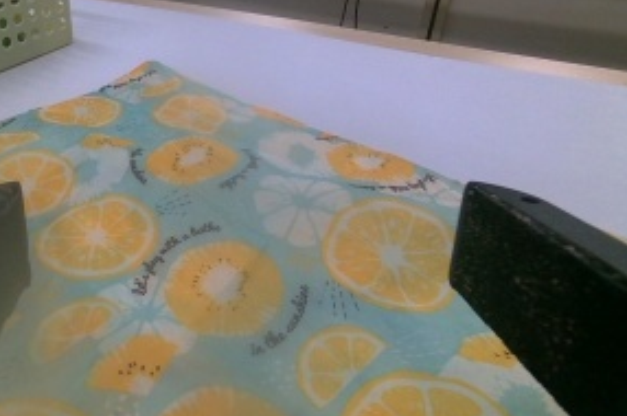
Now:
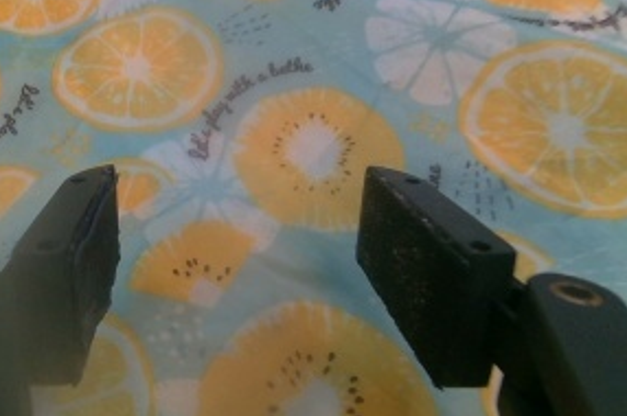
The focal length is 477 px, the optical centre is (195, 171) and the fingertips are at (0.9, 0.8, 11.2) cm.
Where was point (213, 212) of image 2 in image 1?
[148, 329]
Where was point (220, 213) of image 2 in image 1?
[153, 329]
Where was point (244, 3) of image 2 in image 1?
[172, 188]
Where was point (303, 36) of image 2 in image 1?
[213, 207]
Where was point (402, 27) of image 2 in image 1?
[277, 196]
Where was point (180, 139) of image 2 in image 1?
[127, 281]
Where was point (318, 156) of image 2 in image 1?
[225, 286]
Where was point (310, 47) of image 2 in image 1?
[218, 214]
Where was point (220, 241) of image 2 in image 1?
[153, 349]
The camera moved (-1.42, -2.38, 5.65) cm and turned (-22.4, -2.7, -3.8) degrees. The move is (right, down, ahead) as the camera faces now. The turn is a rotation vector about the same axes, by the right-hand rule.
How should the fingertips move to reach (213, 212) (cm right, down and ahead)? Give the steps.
Match in image 1: (148, 329)
Lens distortion: small
Without the rotation = (148, 329) rotated by (22.4, 2.7, 3.8) degrees = (169, 134)
Disparity in y = 134 − 212 = -78 px
Pixels from centre = 134 − 171 = -37 px
Depth = (focal length × move down − pixels from centre × move ahead) / disparity = (477 × (-2.38) − (-37) × 5.65) / (-78) = (-1135.26 − (-209.05)) / (-78) = -926.21 / (-78) = 11.9 cm
Right of the camera = (x − centre x) × depth / focal length = (213 − 195) × 11.9 / 477 = 0.4 cm
Down from the camera = (y − centre y) × depth / focal length = (212 − 171) × 11.9 / 477 = 1.0 cm
Offset = (right, down, depth) − fingertips = (0.4, 1.0, 11.9) − (0.9, 0.8, 11.2) = (-0.5, 0.2, 0.7) cm
Between the fingers? maybe
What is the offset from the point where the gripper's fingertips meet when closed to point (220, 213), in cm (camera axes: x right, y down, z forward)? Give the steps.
Match in image 1: (153, 329)
Lens distortion: small
Without the rotation = (153, 329) rotated by (22.4, 2.7, 3.8) degrees = (173, 135)
Disparity in y = 135 − 213 = -78 px
Pixels from centre = 135 − 171 = -36 px
Depth = (focal length × move down − pixels from centre × move ahead) / disparity = (477 × (-2.38) − (-36) × 5.65) / (-78) = (-1135.26 − (-203.4)) / (-78) = -931.86 / (-78) = 11.9 cm
Right of the camera = (x − centre x) × depth / focal length = (220 − 195) × 11.9 / 477 = 0.6 cm
Down from the camera = (y − centre y) × depth / focal length = (213 − 171) × 11.9 / 477 = 1.0 cm
Offset = (right, down, depth) − fingertips = (0.6, 1.0, 11.9) − (0.9, 0.8, 11.2) = (-0.3, 0.2, 0.7) cm
Between the fingers? maybe
